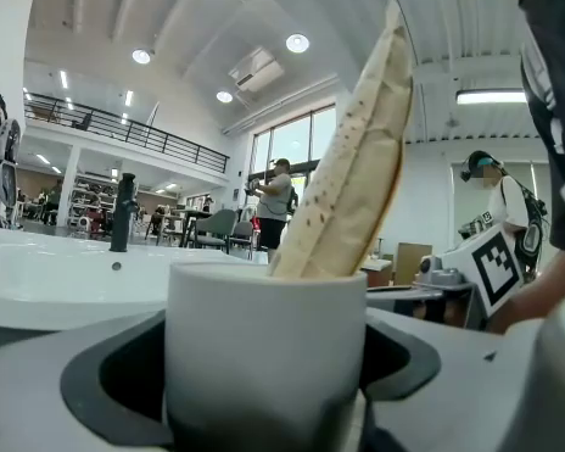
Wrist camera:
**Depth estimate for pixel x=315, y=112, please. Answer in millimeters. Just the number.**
5014

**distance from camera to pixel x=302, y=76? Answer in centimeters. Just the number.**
442.8

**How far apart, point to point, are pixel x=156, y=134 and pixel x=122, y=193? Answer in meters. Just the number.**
6.426

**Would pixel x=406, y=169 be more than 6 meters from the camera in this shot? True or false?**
False.

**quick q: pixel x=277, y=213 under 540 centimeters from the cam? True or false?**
True.

